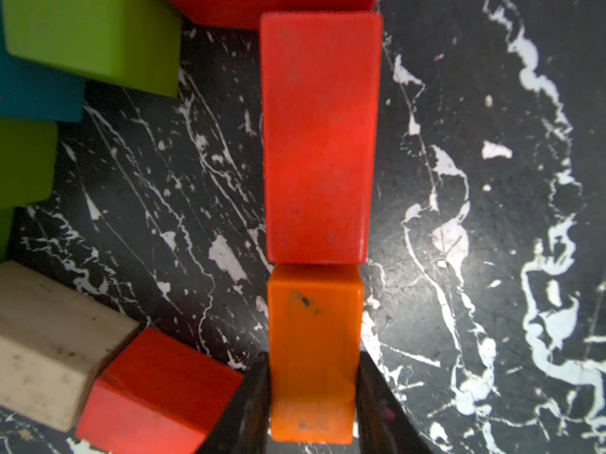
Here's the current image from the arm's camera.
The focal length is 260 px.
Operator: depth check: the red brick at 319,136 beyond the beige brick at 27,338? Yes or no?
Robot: no
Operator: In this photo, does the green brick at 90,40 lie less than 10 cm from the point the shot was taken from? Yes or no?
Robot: yes
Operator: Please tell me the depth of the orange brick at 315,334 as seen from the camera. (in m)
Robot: 0.079 m
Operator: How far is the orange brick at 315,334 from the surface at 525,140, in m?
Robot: 0.097 m
